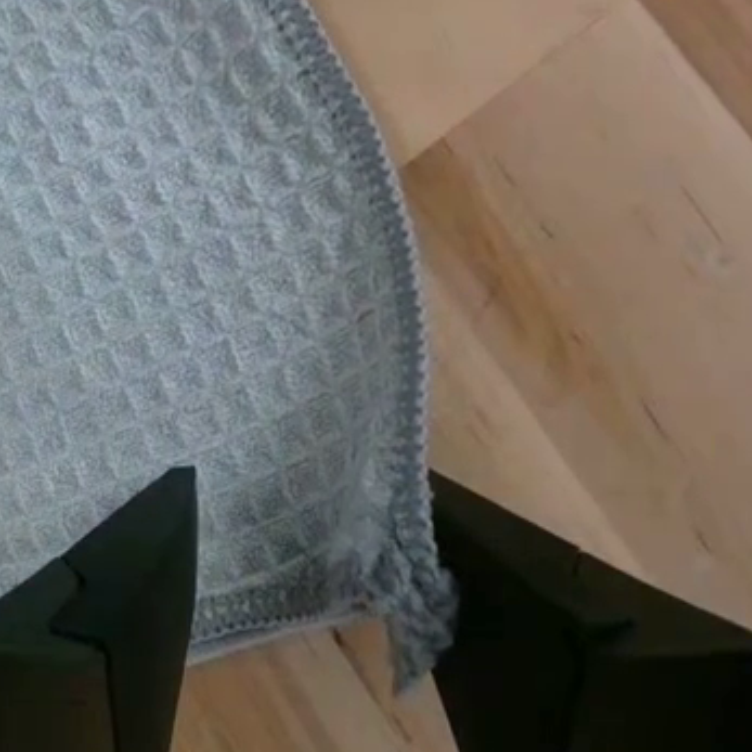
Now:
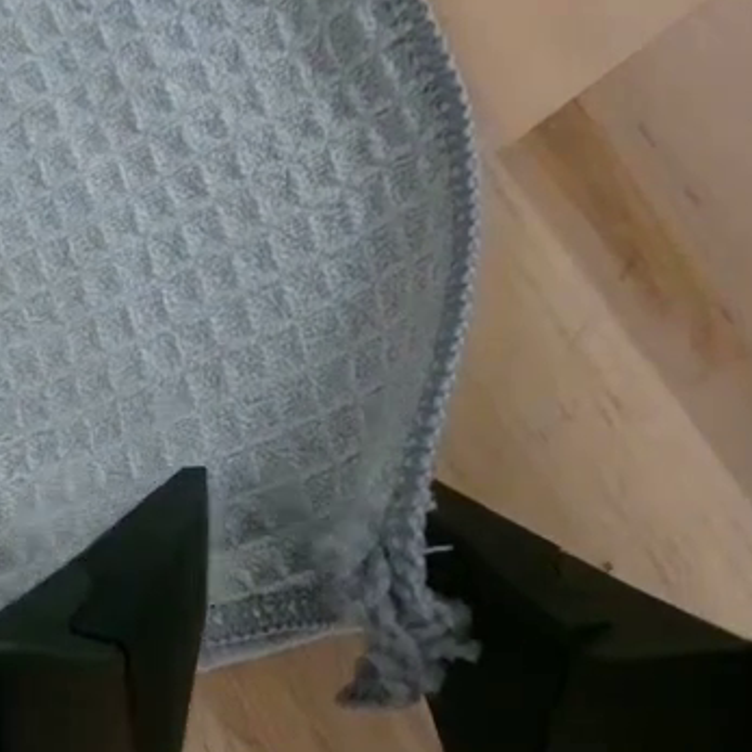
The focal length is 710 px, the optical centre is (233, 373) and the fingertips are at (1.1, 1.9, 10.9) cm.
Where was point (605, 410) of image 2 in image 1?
[474, 427]
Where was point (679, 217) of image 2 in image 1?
[534, 250]
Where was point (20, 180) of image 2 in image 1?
out of view
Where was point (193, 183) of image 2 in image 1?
[117, 210]
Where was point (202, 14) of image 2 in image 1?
[112, 54]
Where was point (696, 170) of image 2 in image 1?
[549, 206]
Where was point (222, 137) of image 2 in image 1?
[140, 168]
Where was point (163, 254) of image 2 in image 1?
[93, 276]
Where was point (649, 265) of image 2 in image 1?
[508, 293]
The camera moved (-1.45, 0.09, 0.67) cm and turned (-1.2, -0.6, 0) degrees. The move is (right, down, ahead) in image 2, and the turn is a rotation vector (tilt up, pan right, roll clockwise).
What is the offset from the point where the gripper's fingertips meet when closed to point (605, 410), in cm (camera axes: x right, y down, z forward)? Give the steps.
Same point in image 1: (474, 427)
Lens distortion: small
Corrected for the turn = (474, 427) rotated by (1.2, 0.6, 0) degrees = (482, 412)
Disparity in x = 482 - 605 = -123 px
Pixels from centre = 482 - 233 = 249 px
Depth = (focal length * move right - pixels from centre * move ahead) / disparity = (710 * (-1.45) - 249 * 0.67) / (-123) = (-1029.5 - 166.83) / (-123) = -1196.33 / (-123) = 9.7 cm
Right of the camera = (x - centre x) * depth / focal length = (605 - 233) * 9.7 / 710 = 5.1 cm
Down from the camera = (y - centre y) * depth / focal length = (410 - 373) * 9.7 / 710 = 0.5 cm
From the fingertips = (right, down, depth) - fingertips = (5.1, 0.5, 9.7) - (1.1, 1.9, 10.9) = (4.0, -1.4, -1.2) cm
Would closing now pinch that exact spot? maybe
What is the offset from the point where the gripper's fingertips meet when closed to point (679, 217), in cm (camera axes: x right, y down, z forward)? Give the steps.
Same point in image 1: (534, 250)
Lens distortion: small
Corrected for the turn = (534, 250) rotated by (1.2, 0.6, 0) degrees = (544, 234)
Disparity in x = 544 - 679 = -135 px
Pixels from centre = 544 - 233 = 311 px
Depth = (focal length * move right - pixels from centre * move ahead) / disparity = (710 * (-1.45) - 311 * 0.67) / (-135) = (-1029.5 - 208.37) / (-135) = -1237.87 / (-135) = 9.2 cm
Right of the camera = (x - centre x) * depth / focal length = (679 - 233) * 9.2 / 710 = 5.8 cm
Down from the camera = (y - centre y) * depth / focal length = (217 - 373) * 9.2 / 710 = -2.0 cm
From the fingertips = (right, down, depth) - fingertips = (5.8, -2.0, 9.2) - (1.1, 1.9, 10.9) = (4.7, -3.9, -1.7) cm
Would closing now pinch that exact spot? no
